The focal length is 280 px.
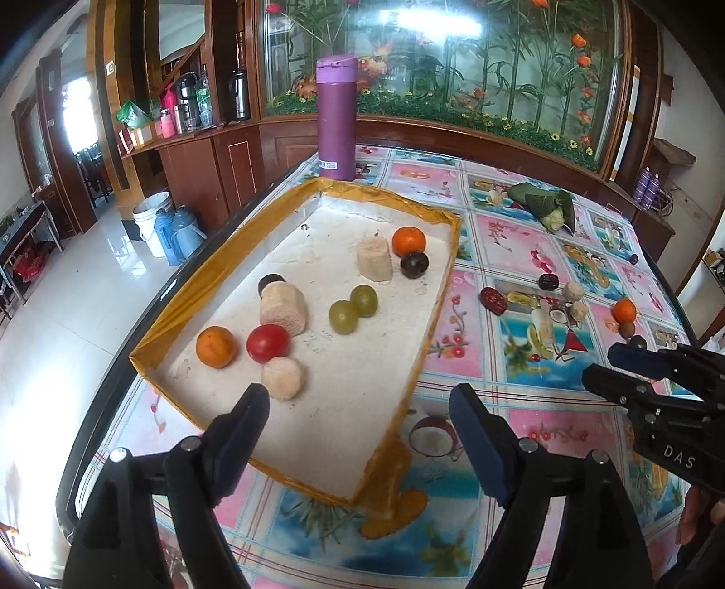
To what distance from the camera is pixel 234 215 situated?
35.2cm

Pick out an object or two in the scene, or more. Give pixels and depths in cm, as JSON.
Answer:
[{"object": "red tomato", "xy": [268, 342], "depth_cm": 18.8}, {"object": "purple flask", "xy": [335, 118], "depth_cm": 34.7}]

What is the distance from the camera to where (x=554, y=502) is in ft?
0.414

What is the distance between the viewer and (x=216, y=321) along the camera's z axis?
0.744ft

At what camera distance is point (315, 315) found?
9.32 inches

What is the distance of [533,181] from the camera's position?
454 mm

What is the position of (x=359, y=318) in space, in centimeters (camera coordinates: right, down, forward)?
(0.1, 0.5, 23.5)

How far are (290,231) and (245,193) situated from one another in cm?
126.9

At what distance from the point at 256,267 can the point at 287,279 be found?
4.0 cm

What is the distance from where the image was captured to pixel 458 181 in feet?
1.467

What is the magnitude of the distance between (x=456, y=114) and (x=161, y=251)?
73.56 inches

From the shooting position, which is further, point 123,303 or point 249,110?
point 123,303

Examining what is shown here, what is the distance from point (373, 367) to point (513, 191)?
418 mm

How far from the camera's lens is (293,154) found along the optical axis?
120.6 cm

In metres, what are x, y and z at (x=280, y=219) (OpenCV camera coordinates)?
(-0.085, -0.101, 0.285)

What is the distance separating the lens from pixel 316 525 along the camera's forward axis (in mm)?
128

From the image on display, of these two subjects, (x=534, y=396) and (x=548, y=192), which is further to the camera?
(x=548, y=192)
